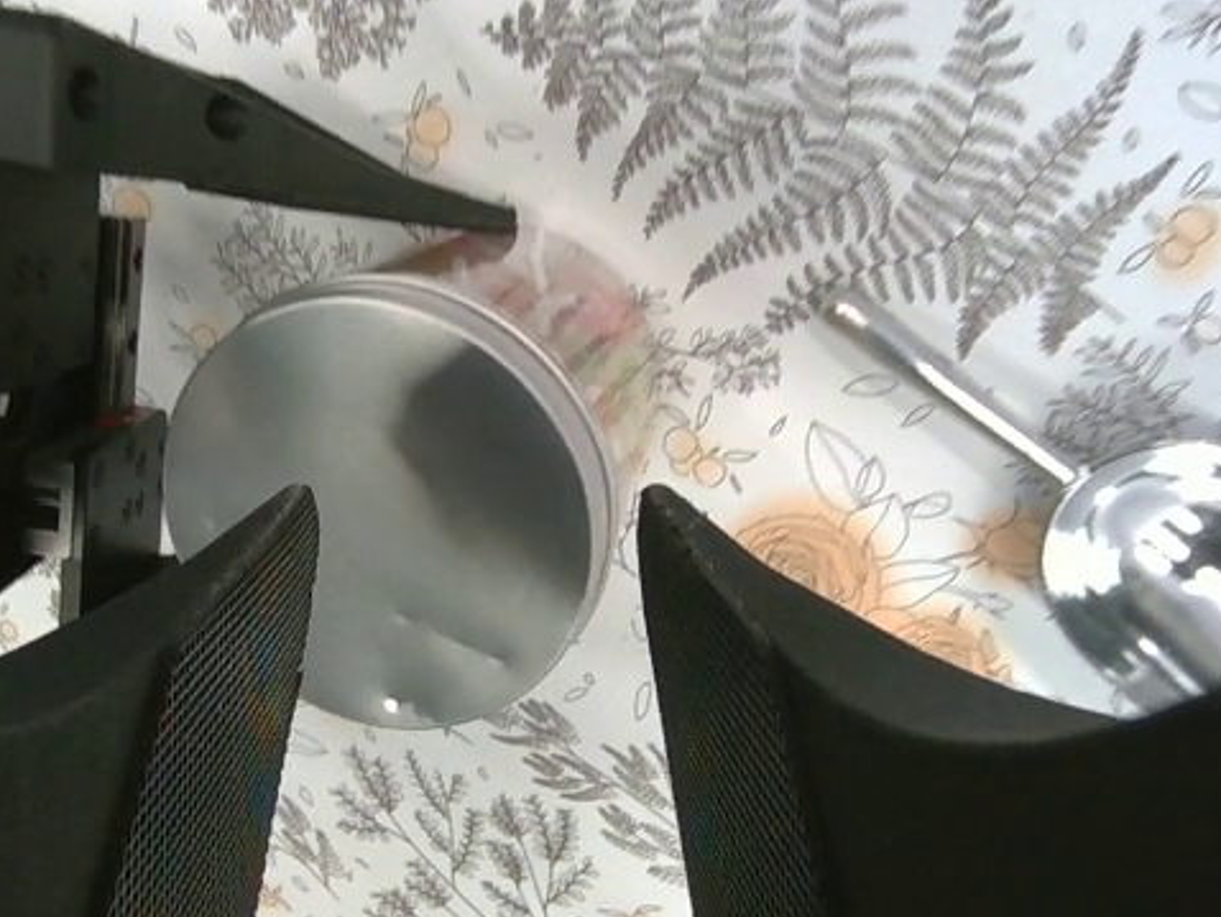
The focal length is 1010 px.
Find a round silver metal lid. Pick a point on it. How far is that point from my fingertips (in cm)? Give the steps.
Where the fingertips would meet: pixel (474, 505), depth ≈ 14.9 cm
Round silver metal lid: pixel (376, 392), depth ≈ 17.1 cm
Forward = object depth - fingertip depth = 17.1 - 14.9 = 2.2 cm
Right of the fingertips ≈ -1.7 cm
Down from the fingertips ≈ -1.6 cm
Distance = √(forward² + right² + down²) = √(2.2² + (-1.7)² + (-1.6)²) = 3.2 cm
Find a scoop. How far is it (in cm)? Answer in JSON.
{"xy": [1173, 542], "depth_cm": 22.5}
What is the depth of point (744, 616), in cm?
9.3
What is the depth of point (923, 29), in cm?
22.4
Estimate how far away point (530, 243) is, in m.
0.26
